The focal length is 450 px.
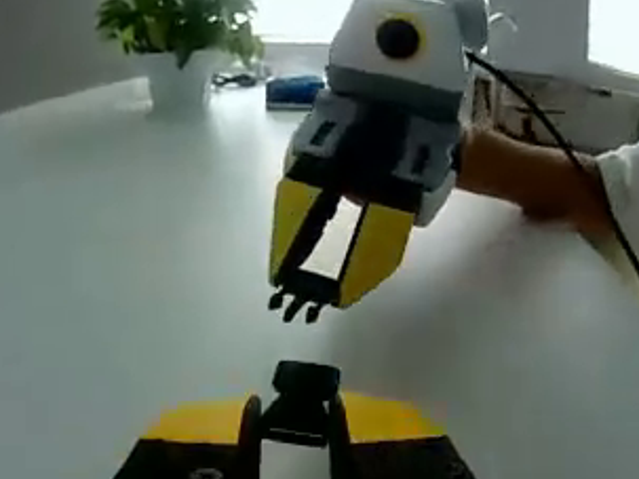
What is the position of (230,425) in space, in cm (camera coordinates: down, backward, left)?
(4.3, -9.4, 1.9)

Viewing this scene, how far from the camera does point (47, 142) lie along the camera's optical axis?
0.64 m

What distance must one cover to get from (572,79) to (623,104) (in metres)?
0.34

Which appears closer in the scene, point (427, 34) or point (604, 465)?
point (604, 465)

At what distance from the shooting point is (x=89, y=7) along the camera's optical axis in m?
2.10

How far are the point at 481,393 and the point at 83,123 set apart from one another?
855 mm

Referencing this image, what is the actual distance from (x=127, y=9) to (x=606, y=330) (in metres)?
1.01

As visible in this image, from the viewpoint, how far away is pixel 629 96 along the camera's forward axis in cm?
193.8

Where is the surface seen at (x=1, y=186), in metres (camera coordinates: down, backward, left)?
(-0.054, -0.435, 0.380)

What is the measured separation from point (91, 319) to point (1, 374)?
6.7cm

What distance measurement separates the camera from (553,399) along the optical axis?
0.621 feet

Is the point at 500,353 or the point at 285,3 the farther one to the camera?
the point at 285,3

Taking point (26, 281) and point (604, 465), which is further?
point (26, 281)

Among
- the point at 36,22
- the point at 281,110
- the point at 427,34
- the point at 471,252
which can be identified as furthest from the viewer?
the point at 36,22

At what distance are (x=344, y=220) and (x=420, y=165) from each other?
181mm

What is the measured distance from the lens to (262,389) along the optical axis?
20.2 cm

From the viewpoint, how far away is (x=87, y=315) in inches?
9.42

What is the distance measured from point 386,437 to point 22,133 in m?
0.89

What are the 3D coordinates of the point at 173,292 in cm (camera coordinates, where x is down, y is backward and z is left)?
(3.5, -27.1, 9.1)

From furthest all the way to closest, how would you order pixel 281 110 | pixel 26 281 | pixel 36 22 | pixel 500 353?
1. pixel 36 22
2. pixel 281 110
3. pixel 26 281
4. pixel 500 353

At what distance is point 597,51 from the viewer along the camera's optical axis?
1962mm

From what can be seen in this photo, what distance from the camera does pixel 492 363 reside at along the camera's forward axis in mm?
218

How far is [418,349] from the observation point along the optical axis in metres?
0.23
